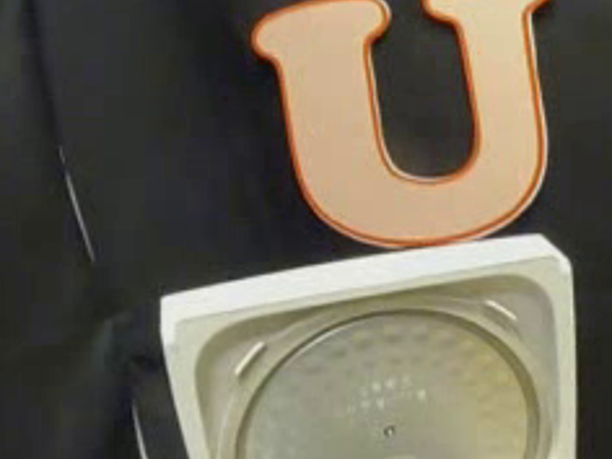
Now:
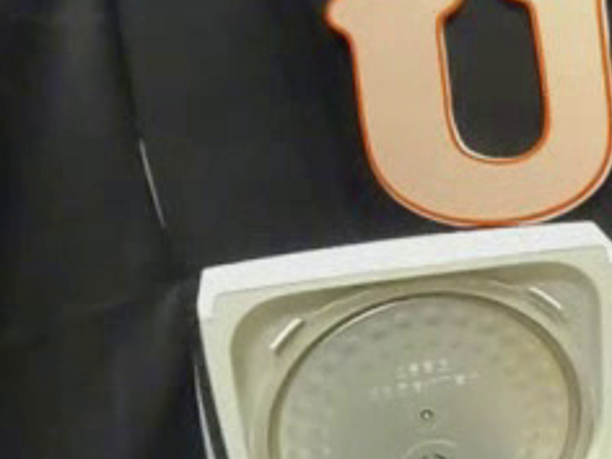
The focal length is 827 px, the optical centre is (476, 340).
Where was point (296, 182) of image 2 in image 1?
[226, 210]
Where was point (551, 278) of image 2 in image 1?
[506, 291]
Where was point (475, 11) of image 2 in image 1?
[403, 33]
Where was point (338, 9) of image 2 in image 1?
[264, 34]
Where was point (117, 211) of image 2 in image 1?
[49, 245]
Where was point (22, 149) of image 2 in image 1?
out of view
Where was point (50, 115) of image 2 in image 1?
out of view
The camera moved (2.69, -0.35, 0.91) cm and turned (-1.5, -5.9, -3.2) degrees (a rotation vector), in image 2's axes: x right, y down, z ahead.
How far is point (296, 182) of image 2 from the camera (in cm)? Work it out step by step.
In image 1: (226, 210)
Lens distortion: too large to triangulate
Depth ≈ 97.4 cm
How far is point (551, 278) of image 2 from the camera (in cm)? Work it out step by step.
In image 1: (506, 291)
Lens distortion: too large to triangulate
Depth ≈ 46.2 cm
